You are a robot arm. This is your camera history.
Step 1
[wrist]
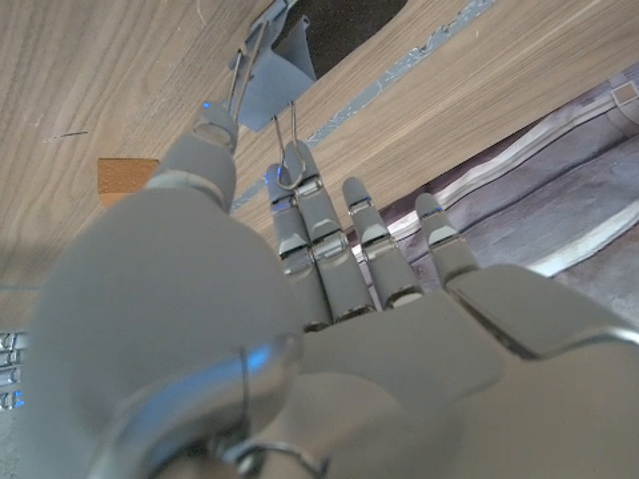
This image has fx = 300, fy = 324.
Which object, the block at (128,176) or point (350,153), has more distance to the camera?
point (350,153)

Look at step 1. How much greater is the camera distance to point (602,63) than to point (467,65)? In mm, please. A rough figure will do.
approximately 51 millimetres

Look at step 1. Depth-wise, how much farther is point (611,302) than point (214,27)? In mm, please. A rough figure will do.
approximately 157 millimetres

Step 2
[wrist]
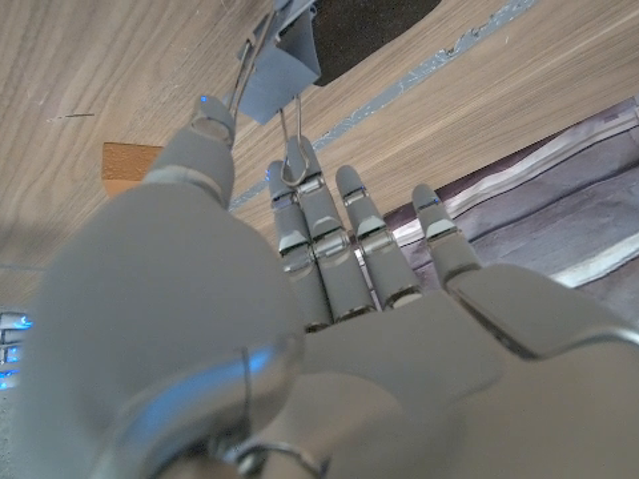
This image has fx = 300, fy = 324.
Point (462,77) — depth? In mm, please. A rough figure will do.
approximately 302 millimetres

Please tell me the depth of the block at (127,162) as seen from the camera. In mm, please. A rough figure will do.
approximately 298 millimetres

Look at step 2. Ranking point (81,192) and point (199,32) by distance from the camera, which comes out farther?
point (81,192)

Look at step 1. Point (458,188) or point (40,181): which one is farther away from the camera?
point (458,188)

